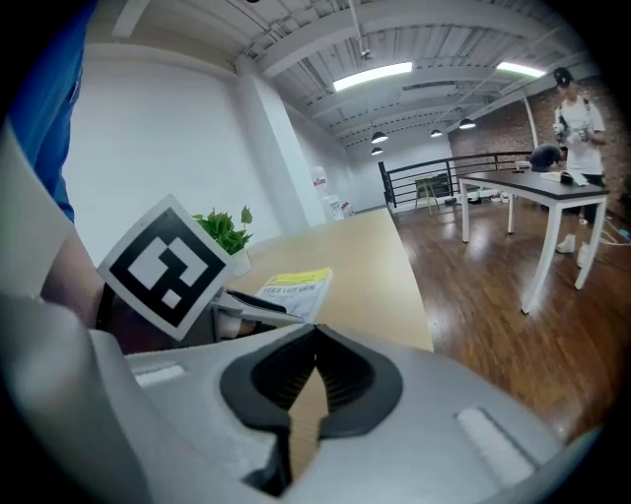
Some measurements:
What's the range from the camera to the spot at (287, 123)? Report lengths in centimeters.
approx. 146.1 centimeters
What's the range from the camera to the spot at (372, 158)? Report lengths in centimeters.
approx. 468.8 centimeters
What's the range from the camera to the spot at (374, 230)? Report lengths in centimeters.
approx. 50.5 centimeters
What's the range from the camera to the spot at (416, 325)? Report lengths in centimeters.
approx. 16.0 centimeters
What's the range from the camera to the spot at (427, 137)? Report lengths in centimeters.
approx. 386.3 centimeters
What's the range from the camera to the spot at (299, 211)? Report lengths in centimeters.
approx. 151.8 centimeters
